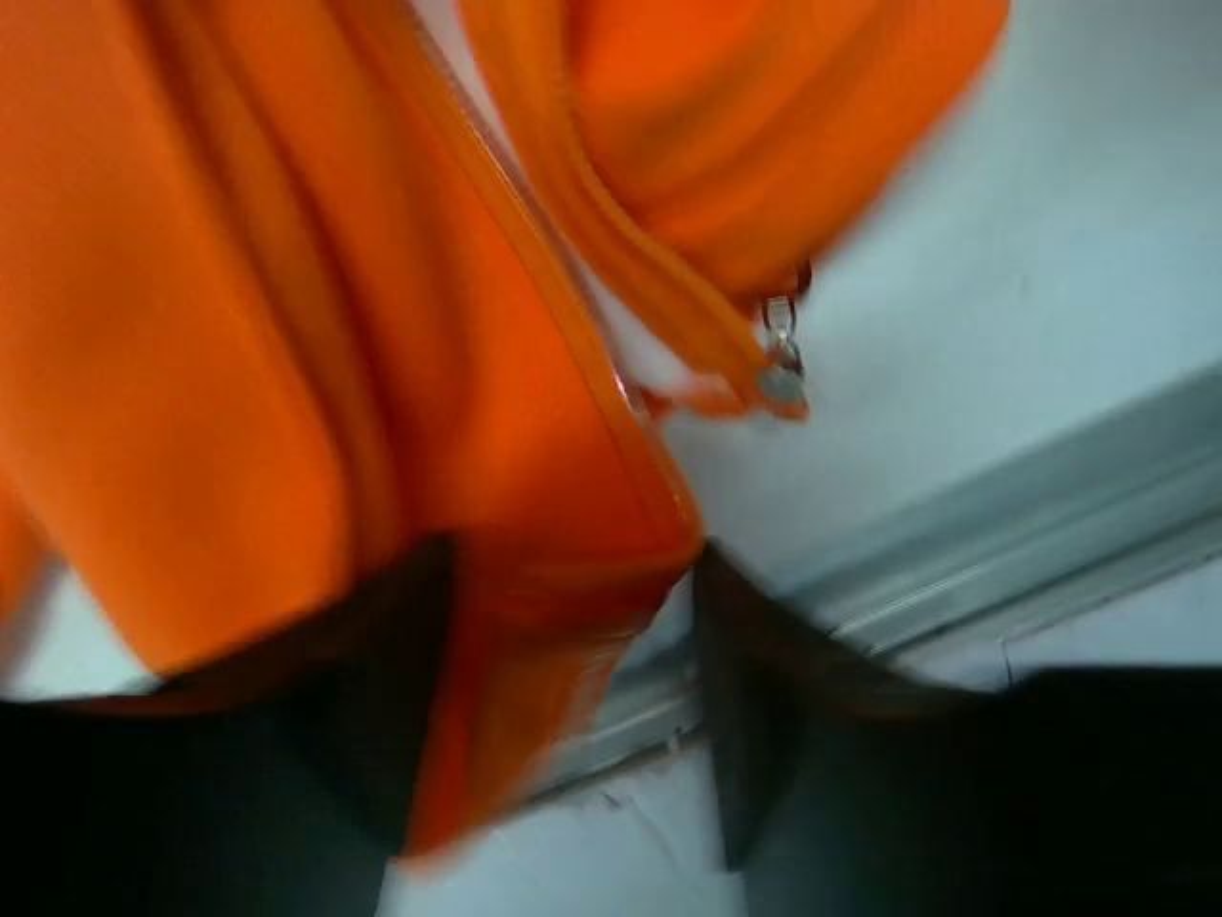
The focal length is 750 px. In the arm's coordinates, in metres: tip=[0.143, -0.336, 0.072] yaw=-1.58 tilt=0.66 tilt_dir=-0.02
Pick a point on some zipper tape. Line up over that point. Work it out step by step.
Zipper tape: at (631, 268)
Going straight down, the gripper lands at: (573, 516)
Error right in the image: about 0.012 m
Error up in the image: about 0.054 m
Image right, in the arm's axes = (cos(yaw), sin(yaw)) = (cos(-1.58), sin(-1.58)) = (-0.009, -1.000)
Image up, in the arm's axes = (-sin(yaw), cos(yaw)) = (1.000, -0.009)
Move = error right * image right + error up * image up = 0.012 * (-0.009, -1.000) + 0.054 * (1.000, -0.009) = (0.054, -0.012) m
New position = tip + move = (0.143, -0.336) + (0.054, -0.012) = (0.197, -0.348) m
Distance to move = sqrt(0.054^2 + (-0.012)^2) = 0.055 m
Lined up before moving (within 0.02 m)? 0.055 >= 0.02, so no
